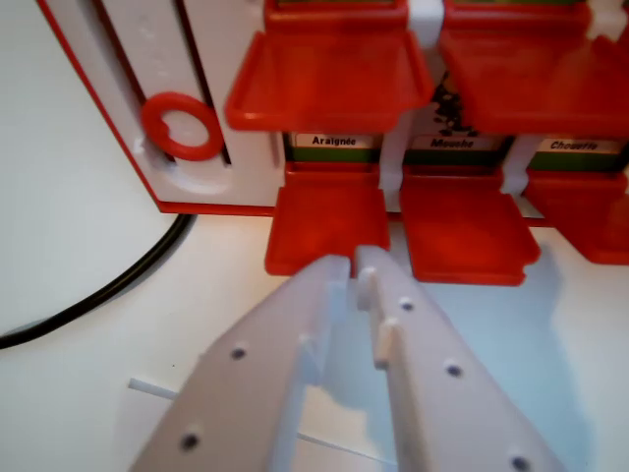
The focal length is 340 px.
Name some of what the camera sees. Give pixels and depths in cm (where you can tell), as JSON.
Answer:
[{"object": "red ring slider", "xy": [182, 125]}, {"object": "thin white stick", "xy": [152, 388], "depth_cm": 12.7}, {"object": "black cable", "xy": [118, 285]}]

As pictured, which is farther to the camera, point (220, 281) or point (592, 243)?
point (220, 281)

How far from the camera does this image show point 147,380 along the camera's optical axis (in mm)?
127

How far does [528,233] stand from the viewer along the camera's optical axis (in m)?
0.076

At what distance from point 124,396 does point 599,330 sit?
0.170 meters

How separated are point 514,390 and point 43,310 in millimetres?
173

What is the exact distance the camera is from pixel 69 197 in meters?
0.121

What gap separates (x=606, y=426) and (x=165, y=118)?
17.3cm

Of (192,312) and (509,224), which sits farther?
(192,312)

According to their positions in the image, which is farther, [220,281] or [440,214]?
[220,281]

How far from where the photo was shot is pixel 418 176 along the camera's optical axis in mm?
90

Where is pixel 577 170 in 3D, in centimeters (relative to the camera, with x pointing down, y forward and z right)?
(-1.5, 9.1, 6.9)

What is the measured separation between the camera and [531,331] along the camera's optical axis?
116 millimetres

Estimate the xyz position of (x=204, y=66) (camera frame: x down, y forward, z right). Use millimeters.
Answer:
(-33, 70, -23)

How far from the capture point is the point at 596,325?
0.114 m

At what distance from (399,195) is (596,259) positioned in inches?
1.65

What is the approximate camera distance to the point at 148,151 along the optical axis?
8.8 cm

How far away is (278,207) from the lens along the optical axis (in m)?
0.085
